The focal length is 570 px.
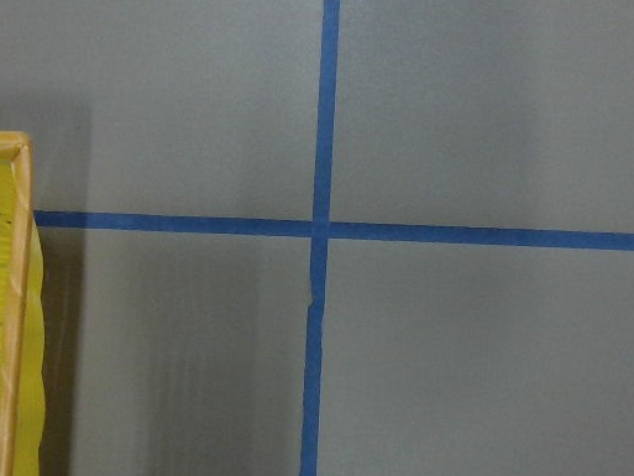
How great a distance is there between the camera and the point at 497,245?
1.106ft

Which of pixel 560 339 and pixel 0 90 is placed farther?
pixel 0 90

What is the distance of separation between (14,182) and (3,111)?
3.89 inches

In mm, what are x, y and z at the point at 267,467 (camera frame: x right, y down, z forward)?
(-29, 137, 340)

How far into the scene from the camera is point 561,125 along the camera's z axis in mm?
337

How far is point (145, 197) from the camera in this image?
351mm

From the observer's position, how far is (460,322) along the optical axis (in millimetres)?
336

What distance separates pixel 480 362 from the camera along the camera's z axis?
33.5 cm

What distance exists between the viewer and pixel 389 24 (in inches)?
13.65

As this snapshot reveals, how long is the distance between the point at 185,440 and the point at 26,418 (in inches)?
3.54

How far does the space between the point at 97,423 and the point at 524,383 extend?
0.256m

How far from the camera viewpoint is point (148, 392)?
1.134 ft

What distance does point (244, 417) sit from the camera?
34.2cm

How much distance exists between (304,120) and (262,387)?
0.163 metres

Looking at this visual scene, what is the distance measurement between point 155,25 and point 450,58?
0.183 meters

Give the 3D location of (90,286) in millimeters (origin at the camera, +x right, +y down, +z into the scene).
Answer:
(-139, 30, 350)

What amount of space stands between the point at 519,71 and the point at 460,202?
0.086 meters

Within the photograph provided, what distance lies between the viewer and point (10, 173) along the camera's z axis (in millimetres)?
300

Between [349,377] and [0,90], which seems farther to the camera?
[0,90]

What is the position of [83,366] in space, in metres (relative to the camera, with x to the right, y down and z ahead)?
(-0.143, 0.079, 0.348)
